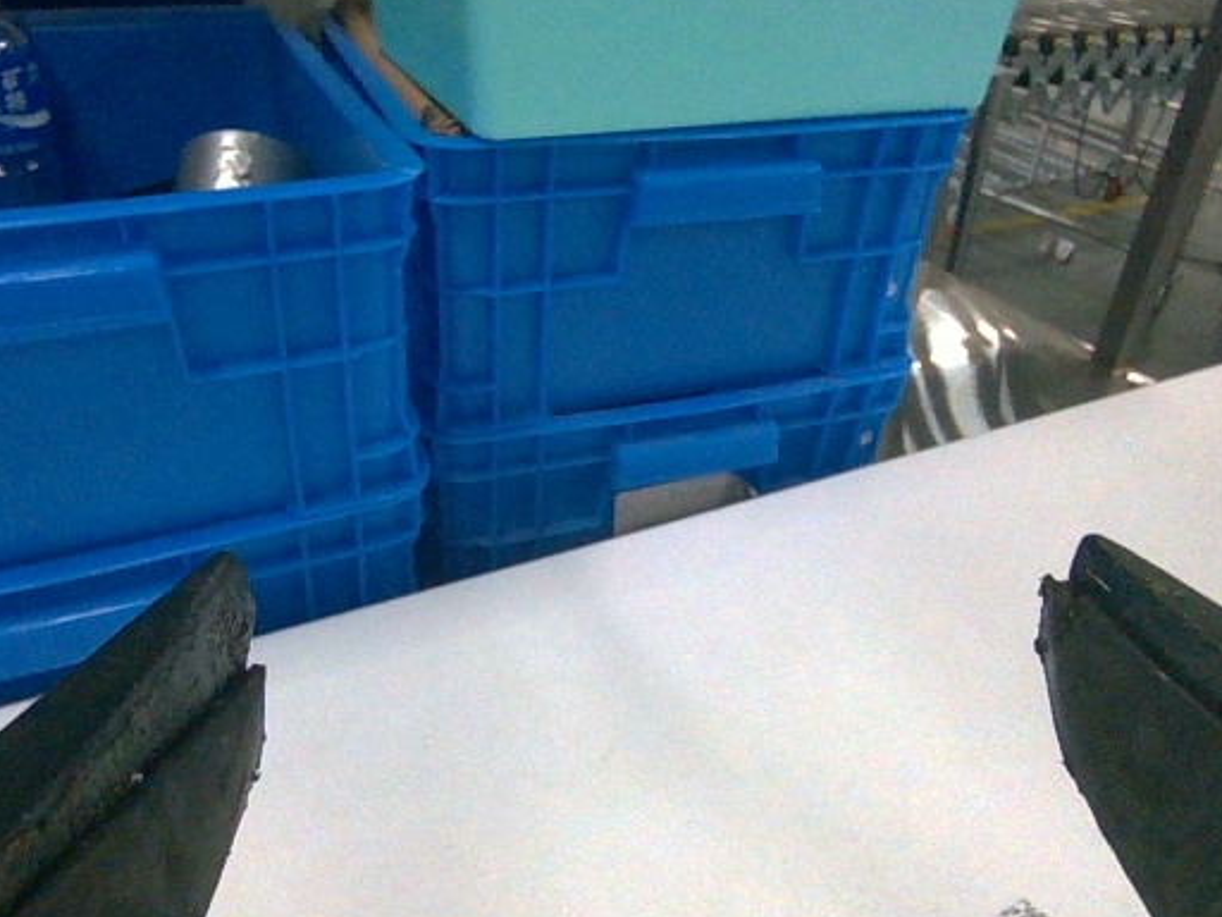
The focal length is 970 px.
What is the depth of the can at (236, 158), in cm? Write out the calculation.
Real span ≈ 6.8 cm
Opposite edges: (180, 162), (300, 155)
Apparent span = √((300 - 180)² + (162 - 155)²) = 120 px
Distance = focal length × real span / apparent span = 970 × 6.8 / 120 = 55.0 cm
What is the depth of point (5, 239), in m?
0.339
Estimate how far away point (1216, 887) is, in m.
0.077
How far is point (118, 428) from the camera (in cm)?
39.2
